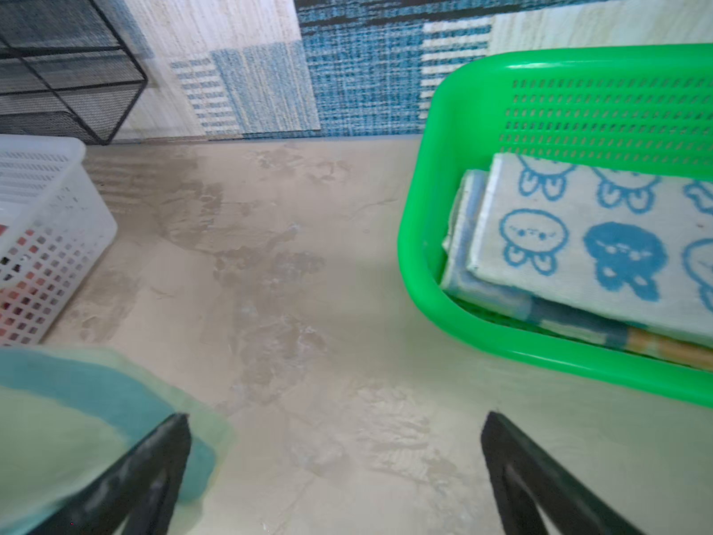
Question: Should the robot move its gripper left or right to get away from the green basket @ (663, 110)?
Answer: left

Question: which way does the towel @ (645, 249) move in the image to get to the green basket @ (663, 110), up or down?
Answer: up

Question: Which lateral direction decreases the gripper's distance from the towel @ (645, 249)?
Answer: right

